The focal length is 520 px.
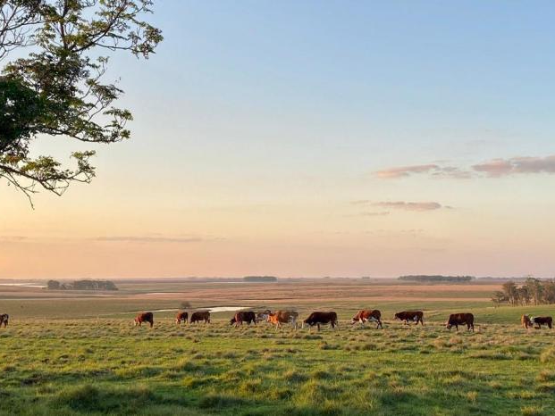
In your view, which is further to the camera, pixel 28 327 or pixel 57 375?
pixel 28 327

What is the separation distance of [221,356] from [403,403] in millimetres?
9809

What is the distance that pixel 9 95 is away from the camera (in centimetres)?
1124

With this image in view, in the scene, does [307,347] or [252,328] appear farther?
[252,328]

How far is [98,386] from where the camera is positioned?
1436 centimetres

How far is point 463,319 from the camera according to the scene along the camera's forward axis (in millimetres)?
40379

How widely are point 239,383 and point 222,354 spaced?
656 cm

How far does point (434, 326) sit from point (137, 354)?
2633 cm

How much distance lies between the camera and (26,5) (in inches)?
555

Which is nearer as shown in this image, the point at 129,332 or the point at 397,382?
the point at 397,382

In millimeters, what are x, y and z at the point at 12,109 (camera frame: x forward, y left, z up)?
(11353, 5772, 2147)

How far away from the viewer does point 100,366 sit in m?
18.7

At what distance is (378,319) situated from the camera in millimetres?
39019

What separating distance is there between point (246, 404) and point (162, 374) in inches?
190

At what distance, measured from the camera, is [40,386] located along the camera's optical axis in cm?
1485

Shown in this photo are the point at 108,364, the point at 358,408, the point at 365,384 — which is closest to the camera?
the point at 358,408

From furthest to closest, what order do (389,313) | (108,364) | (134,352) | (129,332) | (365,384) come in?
1. (389,313)
2. (129,332)
3. (134,352)
4. (108,364)
5. (365,384)

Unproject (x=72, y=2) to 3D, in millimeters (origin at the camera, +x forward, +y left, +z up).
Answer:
(14728, 5771, 5809)

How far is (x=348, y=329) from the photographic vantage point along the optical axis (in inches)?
1396

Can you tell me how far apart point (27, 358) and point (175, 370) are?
7.44 metres

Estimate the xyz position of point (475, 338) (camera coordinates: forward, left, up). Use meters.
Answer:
(28.71, -10.84, -7.19)

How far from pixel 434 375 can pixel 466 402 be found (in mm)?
3604

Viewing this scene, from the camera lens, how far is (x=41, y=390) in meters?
14.3
